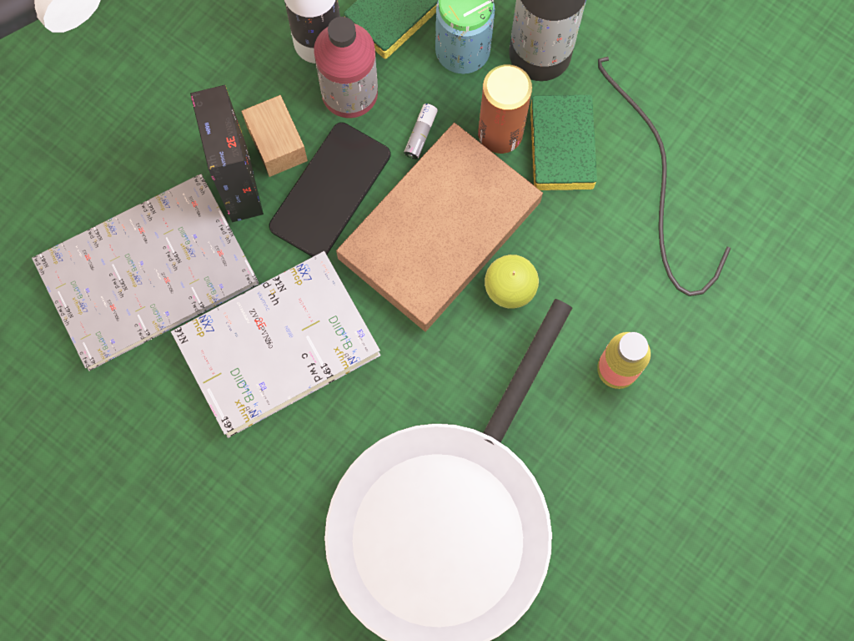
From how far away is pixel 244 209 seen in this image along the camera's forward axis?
142.7cm

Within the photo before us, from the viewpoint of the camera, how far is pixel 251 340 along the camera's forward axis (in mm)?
1393

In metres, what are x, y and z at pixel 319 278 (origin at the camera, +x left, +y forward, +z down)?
(0.121, 1.412, -0.048)

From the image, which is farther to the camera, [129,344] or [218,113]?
[129,344]

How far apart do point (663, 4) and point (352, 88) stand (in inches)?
16.16

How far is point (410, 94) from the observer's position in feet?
4.911

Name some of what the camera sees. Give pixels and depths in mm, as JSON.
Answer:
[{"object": "box", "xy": [226, 153], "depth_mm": 1296}]

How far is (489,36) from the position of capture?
144.3 centimetres

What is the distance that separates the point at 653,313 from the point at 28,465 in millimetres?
722

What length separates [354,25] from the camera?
4.417 feet

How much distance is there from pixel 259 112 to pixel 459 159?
237 mm

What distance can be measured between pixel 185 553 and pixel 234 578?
0.199 ft

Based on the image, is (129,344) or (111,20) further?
(111,20)

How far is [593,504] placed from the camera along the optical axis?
1375 millimetres

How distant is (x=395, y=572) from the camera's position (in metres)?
1.352

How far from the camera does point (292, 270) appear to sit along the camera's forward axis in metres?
1.414

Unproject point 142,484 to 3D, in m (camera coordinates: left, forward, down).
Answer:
(0.314, 1.379, 0.181)

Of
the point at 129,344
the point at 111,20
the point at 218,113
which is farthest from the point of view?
the point at 111,20
